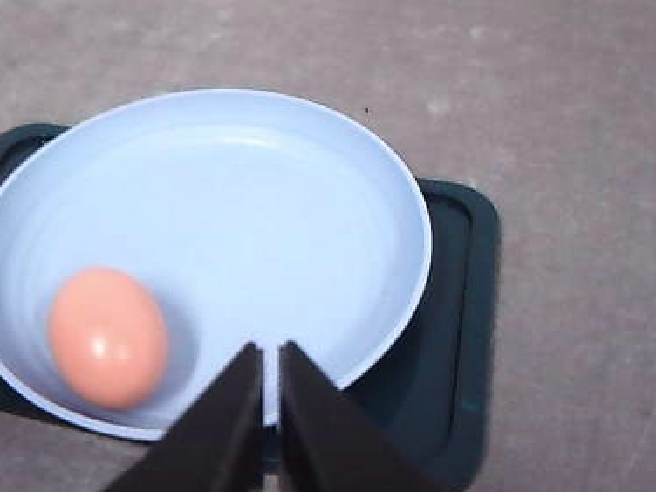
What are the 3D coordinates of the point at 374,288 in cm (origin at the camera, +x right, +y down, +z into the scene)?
(2.0, 1.8, 34.3)

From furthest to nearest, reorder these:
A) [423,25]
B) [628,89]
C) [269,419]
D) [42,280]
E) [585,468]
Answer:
[423,25] → [628,89] → [42,280] → [585,468] → [269,419]

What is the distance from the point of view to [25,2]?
1.738 feet

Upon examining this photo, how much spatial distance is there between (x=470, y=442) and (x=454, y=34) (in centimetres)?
29.1

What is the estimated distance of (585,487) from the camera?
0.30 m

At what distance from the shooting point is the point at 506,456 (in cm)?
30.9

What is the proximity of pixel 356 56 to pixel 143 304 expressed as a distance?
25.0 cm

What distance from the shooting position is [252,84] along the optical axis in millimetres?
467

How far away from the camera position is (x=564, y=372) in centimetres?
33.4

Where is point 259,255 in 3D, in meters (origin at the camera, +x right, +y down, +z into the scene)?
(-0.032, 0.004, 0.362)

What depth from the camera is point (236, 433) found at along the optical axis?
0.306 ft

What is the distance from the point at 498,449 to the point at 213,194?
0.17 m

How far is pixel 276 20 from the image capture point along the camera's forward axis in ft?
1.69

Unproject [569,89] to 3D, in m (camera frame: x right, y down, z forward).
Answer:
(0.140, -0.091, 0.465)

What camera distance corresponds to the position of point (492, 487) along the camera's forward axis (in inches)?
11.82

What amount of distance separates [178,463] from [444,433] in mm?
236

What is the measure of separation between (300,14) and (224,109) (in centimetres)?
15.1

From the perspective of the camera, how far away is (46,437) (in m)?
0.31

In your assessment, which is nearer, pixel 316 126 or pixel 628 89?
pixel 316 126

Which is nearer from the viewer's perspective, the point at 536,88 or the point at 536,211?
the point at 536,211

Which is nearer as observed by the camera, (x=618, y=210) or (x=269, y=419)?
(x=269, y=419)

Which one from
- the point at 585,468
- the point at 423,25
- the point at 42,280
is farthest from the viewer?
the point at 423,25

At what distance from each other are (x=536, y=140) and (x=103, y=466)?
0.28 meters
